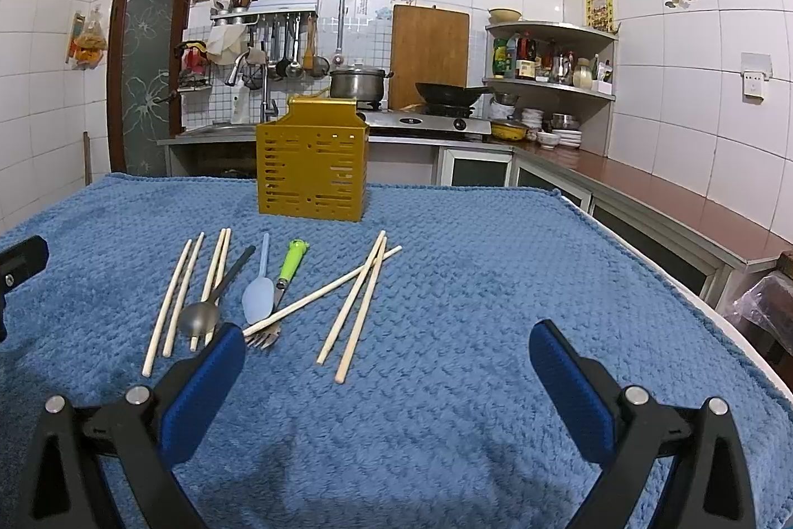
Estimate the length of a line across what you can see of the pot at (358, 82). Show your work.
Actual size ≈ 24.1 cm
Edge pixels: (330, 81), (384, 90)
Size in pixels = √((384 − 330)² + (90 − 81)²) = 55 px
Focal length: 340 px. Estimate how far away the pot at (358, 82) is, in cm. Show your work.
Depth = focal length × actual size ÷ size in pixels = 340 × 24.1 ÷ 55 = 149.0 cm
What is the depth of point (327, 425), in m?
0.175
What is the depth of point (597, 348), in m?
0.241
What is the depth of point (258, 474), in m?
0.136
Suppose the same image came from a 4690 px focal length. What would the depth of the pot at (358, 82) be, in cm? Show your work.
Depth = focal length × actual size ÷ size in pixels = 4690 × 24.1 ÷ 55 = 2055.1 cm
